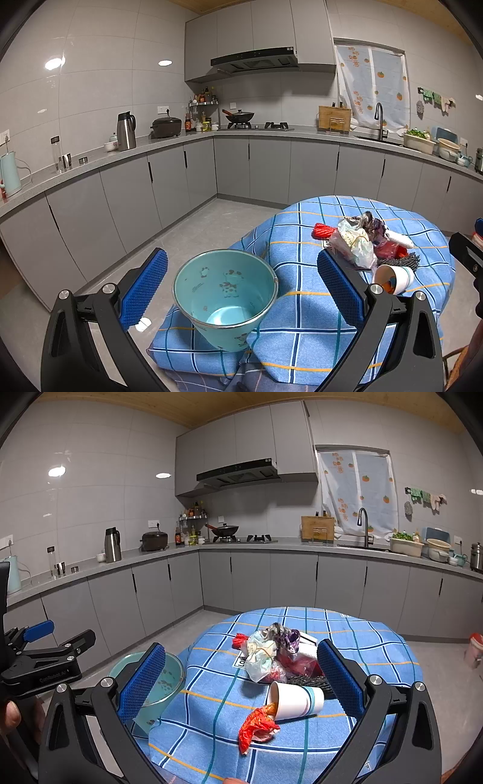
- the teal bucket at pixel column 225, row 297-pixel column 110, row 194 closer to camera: The teal bucket at pixel column 225, row 297.
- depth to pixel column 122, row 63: 1.15 m.
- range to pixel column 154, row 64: 1.48 m.
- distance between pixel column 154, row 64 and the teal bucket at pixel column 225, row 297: 2.23 m.
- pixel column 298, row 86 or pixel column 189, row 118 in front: Pixel column 298, row 86.
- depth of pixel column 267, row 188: 1.83 m.
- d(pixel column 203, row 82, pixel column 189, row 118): 0.58 m.
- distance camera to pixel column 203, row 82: 2.14 m.
